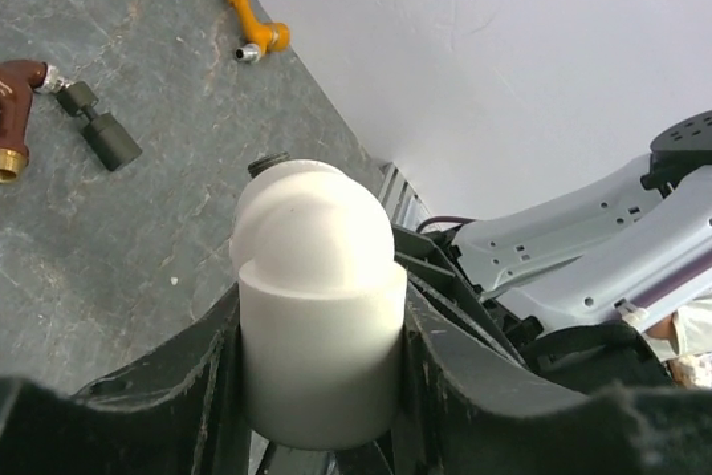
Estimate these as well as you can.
(1) How long is the white elbow fitting at (320,279)? (Unit: millimeters) No need to be exact. Answer in JSON.
Solution: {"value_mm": 64}
(2) I'd like to know the width of the white elbow fitting at (320,279). (Unit: millimeters) No need to be exact. Answer in JSON.
Solution: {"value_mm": 34}
(3) How far back from the lens is the white elbow fitting at (320,279)? (Unit: millimeters) No need to be exact. Answer in JSON.
Solution: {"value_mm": 102}
